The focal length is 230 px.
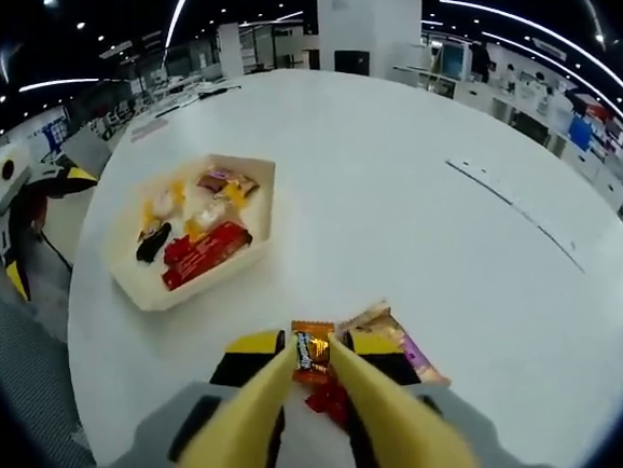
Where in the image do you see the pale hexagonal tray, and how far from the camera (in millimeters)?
[154,291], 166 millimeters

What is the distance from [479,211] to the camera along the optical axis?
8.66 inches

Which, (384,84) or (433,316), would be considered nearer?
(433,316)

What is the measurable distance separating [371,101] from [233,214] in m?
0.536

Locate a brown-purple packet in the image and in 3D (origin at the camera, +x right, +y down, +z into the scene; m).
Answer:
(416, 356), at (0.065, 0.077, 0.116)

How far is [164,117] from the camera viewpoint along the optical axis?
708 mm

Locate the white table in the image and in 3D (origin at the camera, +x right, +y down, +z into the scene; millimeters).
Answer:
(429, 218), at (124, -16, 216)

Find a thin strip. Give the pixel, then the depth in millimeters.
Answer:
(499, 195), 240 millimeters

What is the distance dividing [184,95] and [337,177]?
1252 millimetres

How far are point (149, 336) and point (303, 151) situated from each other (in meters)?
0.308

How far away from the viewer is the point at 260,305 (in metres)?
0.164

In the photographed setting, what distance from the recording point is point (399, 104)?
535 millimetres

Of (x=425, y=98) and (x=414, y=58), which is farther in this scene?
(x=414, y=58)

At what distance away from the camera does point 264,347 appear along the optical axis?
8.7cm

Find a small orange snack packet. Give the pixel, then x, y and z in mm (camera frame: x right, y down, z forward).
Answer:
(314, 353), at (1, 67, 116)

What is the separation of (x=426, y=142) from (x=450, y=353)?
0.351m

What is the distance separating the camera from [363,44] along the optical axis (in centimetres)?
195.1

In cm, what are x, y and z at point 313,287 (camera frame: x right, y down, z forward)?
(0.1, 4.1, 17.3)

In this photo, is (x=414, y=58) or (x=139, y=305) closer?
(x=139, y=305)

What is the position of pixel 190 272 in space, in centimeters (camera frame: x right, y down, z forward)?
(-9.9, 3.1, 16.5)

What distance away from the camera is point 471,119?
0.492 meters

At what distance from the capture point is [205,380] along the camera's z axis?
12.3 centimetres

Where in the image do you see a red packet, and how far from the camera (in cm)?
(330, 401), 10.6 cm
